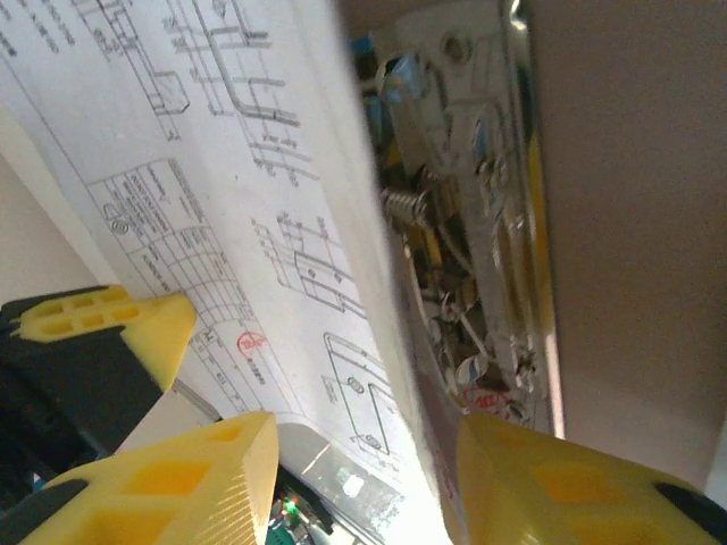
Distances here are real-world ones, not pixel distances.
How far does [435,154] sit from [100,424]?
16.7cm

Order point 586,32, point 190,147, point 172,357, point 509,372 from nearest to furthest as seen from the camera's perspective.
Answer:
point 586,32 < point 509,372 < point 190,147 < point 172,357

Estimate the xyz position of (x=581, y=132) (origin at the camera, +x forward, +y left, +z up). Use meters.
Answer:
(0.065, -0.032, 0.021)

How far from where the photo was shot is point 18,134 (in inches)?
14.30

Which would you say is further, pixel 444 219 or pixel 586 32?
pixel 444 219

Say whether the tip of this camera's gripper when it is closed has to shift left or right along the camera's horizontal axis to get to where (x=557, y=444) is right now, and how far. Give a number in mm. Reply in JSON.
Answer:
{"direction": "right", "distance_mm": 32}

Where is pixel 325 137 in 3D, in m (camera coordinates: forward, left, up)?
(0.102, 0.008, 0.031)

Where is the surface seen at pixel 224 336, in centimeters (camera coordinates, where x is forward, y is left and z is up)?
(21.6, 6.6, -3.1)

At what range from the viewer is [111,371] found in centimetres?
17.0

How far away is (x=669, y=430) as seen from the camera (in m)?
0.086

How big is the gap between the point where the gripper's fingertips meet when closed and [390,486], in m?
0.165

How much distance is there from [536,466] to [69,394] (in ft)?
0.535

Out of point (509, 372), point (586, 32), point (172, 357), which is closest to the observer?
point (586, 32)

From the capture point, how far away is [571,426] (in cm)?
10.5

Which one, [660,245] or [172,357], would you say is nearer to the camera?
[660,245]

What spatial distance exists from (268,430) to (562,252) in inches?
2.52

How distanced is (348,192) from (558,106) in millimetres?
54

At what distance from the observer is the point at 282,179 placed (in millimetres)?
125

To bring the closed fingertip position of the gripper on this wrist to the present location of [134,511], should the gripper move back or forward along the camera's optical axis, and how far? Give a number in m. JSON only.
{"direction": "back", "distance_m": 0.035}

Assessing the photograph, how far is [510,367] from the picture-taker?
10.7 centimetres

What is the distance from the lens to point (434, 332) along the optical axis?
0.118m

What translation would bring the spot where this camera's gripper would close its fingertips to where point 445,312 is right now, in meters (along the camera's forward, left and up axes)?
(0.016, -0.019, 0.024)

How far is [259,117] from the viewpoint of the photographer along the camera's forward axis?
0.374ft

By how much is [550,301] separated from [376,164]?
45mm

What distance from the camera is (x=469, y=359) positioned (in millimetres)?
115

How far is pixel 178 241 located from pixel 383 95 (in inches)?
4.84

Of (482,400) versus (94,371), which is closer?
(482,400)
